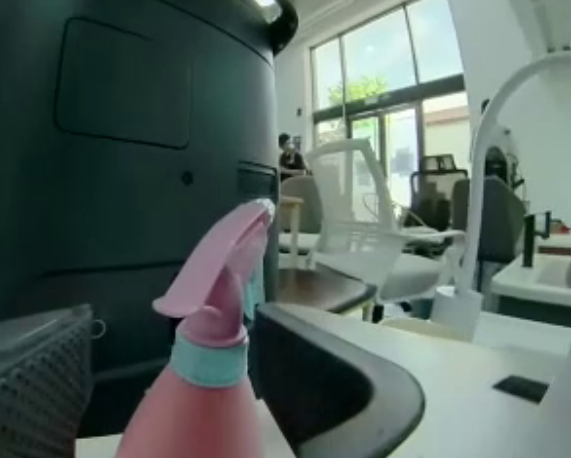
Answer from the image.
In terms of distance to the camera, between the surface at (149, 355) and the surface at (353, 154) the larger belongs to the surface at (353, 154).
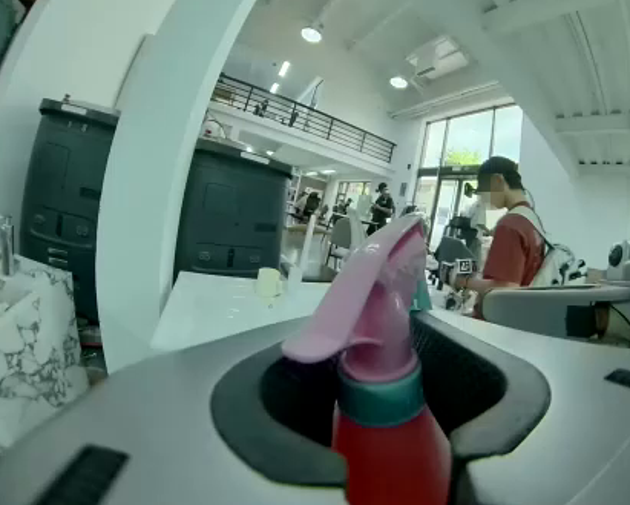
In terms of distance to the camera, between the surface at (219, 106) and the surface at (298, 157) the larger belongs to the surface at (298, 157).
